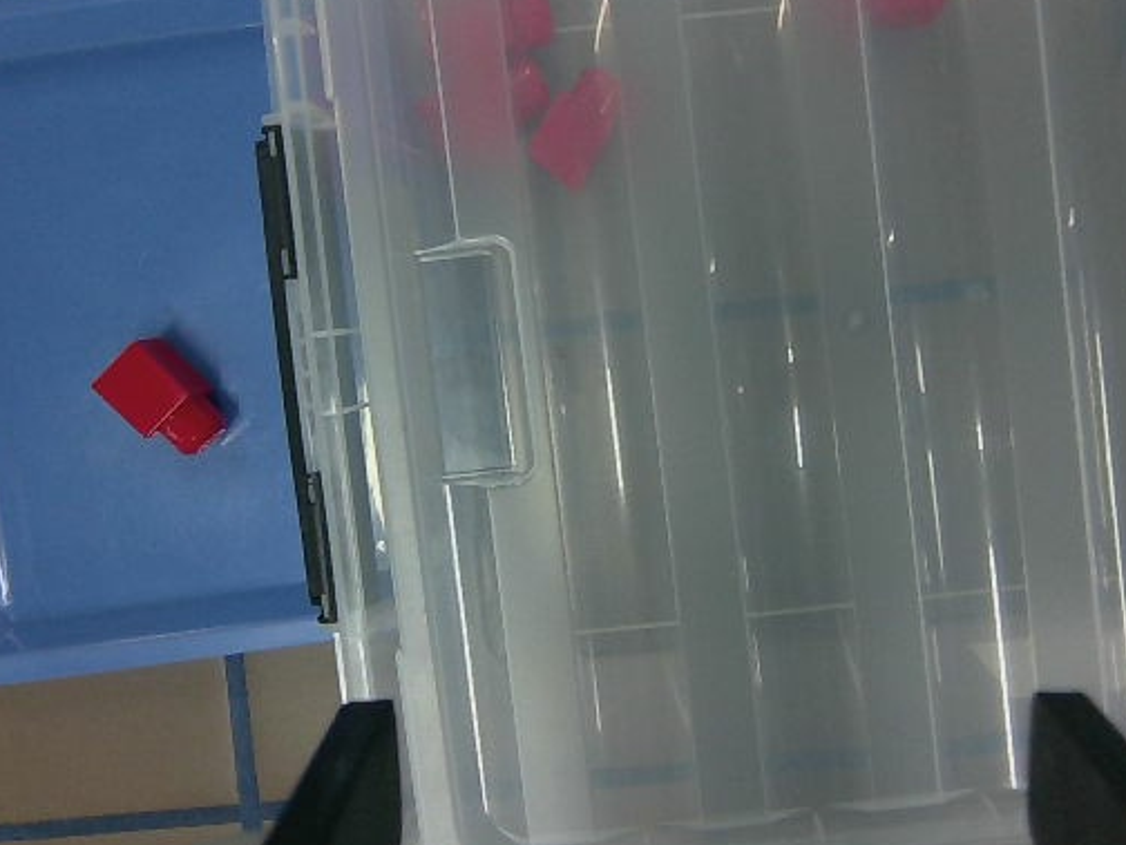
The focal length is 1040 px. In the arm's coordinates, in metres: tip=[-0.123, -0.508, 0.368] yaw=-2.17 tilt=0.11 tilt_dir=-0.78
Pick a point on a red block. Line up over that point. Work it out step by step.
Red block: pixel (153, 385)
Going straight down, the gripper lands at: (645, 456)
Gap right in the image ≈ -0.234 m
Gap up in the image ≈ 0.043 m
Image right, in the arm's axes = (cos(yaw), sin(yaw)) = (cos(-2.17), sin(-2.17)) = (-0.564, -0.826)
Image up, in the arm's axes = (-sin(yaw), cos(yaw)) = (0.826, -0.564)
Move = gap right × image right + gap up × image up = -0.234 × (-0.564, -0.826) + 0.043 × (0.826, -0.564) = (0.167, 0.169) m
New position = tip + move = (-0.123, -0.508) + (0.167, 0.169) = (0.044, -0.339) m
Distance to move = √(0.167² + 0.169²) = 0.238 m
Already lined up (within 0.02 m)? 0.238 ≥ 0.02, so no
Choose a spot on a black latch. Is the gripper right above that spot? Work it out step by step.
Black latch: pixel (280, 251)
Going straight down, the gripper lands at: (645, 456)
Gap right in the image ≈ -0.123 m
Gap up in the image ≈ 0.090 m
Image right, in the arm's axes = (cos(yaw), sin(yaw)) = (cos(-2.17), sin(-2.17)) = (-0.564, -0.826)
Image up, in the arm's axes = (-sin(yaw), cos(yaw)) = (0.826, -0.564)
Move = gap right × image right + gap up × image up = -0.123 × (-0.564, -0.826) + 0.090 × (0.826, -0.564) = (0.144, 0.051) m
New position = tip + move = (-0.123, -0.508) + (0.144, 0.051) = (0.021, -0.457) m
Distance to move = √(0.144² + 0.051²) = 0.153 m
Lined up (within 0.02 m)? 0.153 ≥ 0.02, so no
